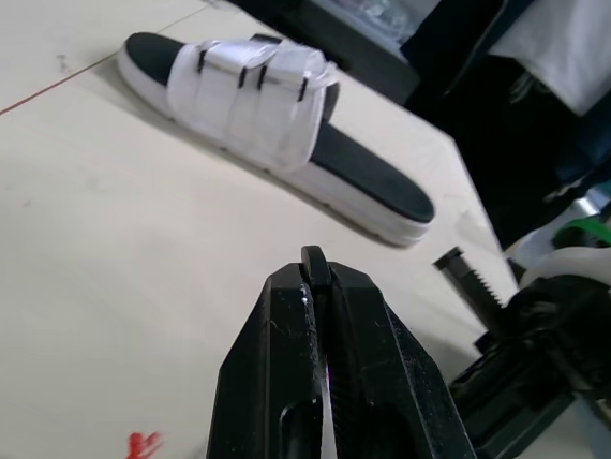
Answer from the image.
A gripper closing on the white fuzzy-edged strap at (250,93) needs an opening of about 101 mm.
